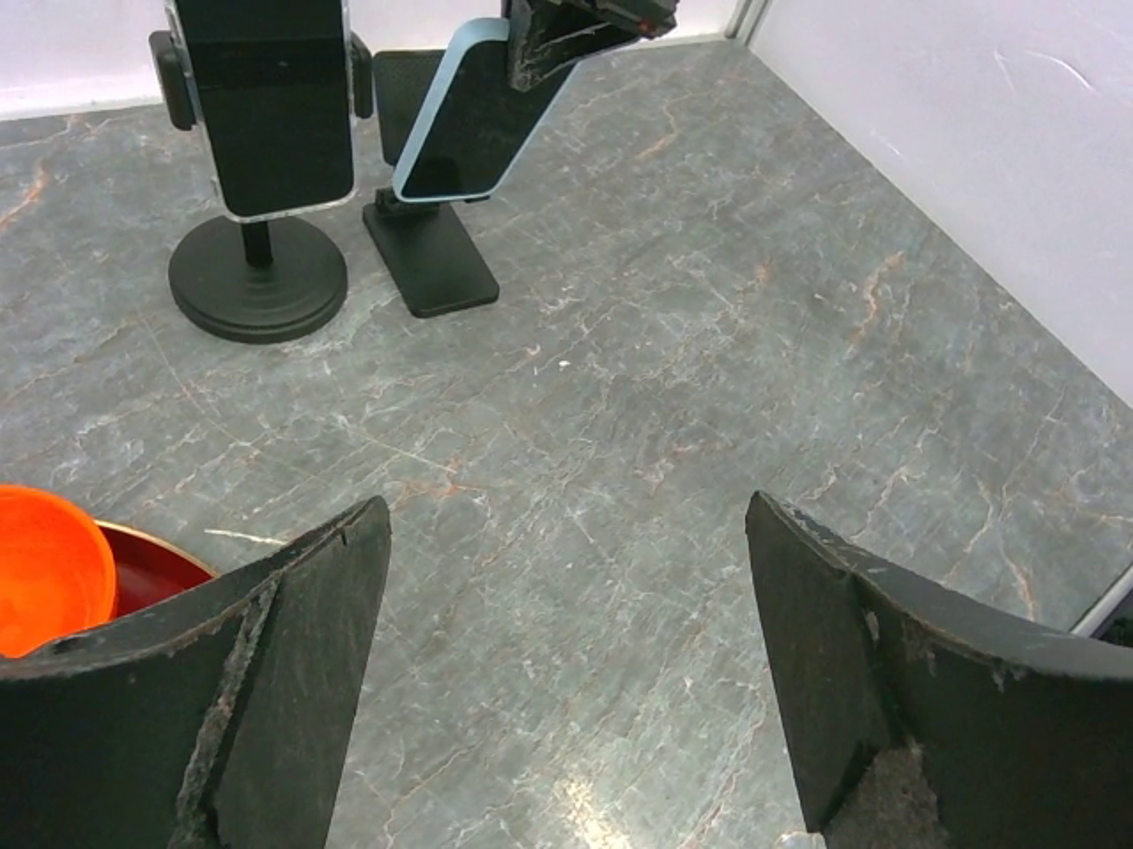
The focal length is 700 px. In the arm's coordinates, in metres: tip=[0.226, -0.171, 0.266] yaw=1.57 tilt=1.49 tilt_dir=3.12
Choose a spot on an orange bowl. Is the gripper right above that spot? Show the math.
Orange bowl: pixel (36, 565)
Going straight down, the gripper lands at: (456, 743)
Gap right in the picture ≈ -0.207 m
Gap up in the picture ≈ 0.062 m
Picture right, in the arm's axes = (cos(yaw), sin(yaw)) = (cos(1.57), sin(1.57)) = (0.001, 1.000)
Picture up, in the arm's axes = (-sin(yaw), cos(yaw)) = (-1.000, 0.001)
Move = gap right × picture right + gap up × picture up = -0.207 × (0.001, 1.000) + 0.062 × (-1.000, 0.001) = (-0.062, -0.207) m
New position = tip + move = (0.226, -0.171) + (-0.062, -0.207) = (0.164, -0.378) m
Length of the move = √((-0.062)² + (-0.207)²) = 0.216 m
Lined up (within 0.02 m)? 0.216 ≥ 0.02, so no
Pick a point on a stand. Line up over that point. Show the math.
Stand: pixel (429, 260)
Going straight down, the gripper lands at: (456, 743)
Gap right in the picture ≈ -0.054 m
Gap up in the picture ≈ 0.330 m
Picture right, in the arm's axes = (cos(yaw), sin(yaw)) = (cos(1.57), sin(1.57)) = (0.001, 1.000)
Picture up, in the arm's axes = (-sin(yaw), cos(yaw)) = (-1.000, 0.001)
Move = gap right × picture right + gap up × picture up = -0.054 × (0.001, 1.000) + 0.330 × (-1.000, 0.001) = (-0.330, -0.054) m
New position = tip + move = (0.226, -0.171) + (-0.330, -0.054) = (-0.104, -0.225) m
Length of the move = √((-0.330)² + (-0.054)²) = 0.334 m
Lined up to begin with (within 0.02 m)? 0.334 ≥ 0.02, so no
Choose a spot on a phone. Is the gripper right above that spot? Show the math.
Phone: pixel (464, 115)
Going straight down, the gripper lands at: (456, 743)
Gap right in the picture ≈ -0.040 m
Gap up in the picture ≈ 0.295 m
Picture right, in the arm's axes = (cos(yaw), sin(yaw)) = (cos(1.57), sin(1.57)) = (0.001, 1.000)
Picture up, in the arm's axes = (-sin(yaw), cos(yaw)) = (-1.000, 0.001)
Move = gap right × picture right + gap up × picture up = -0.040 × (0.001, 1.000) + 0.295 × (-1.000, 0.001) = (-0.295, -0.040) m
New position = tip + move = (0.226, -0.171) + (-0.295, -0.040) = (-0.069, -0.211) m
Length of the move = √((-0.295)² + (-0.040)²) = 0.298 m
Lined up (within 0.02 m)? 0.298 ≥ 0.02, so no
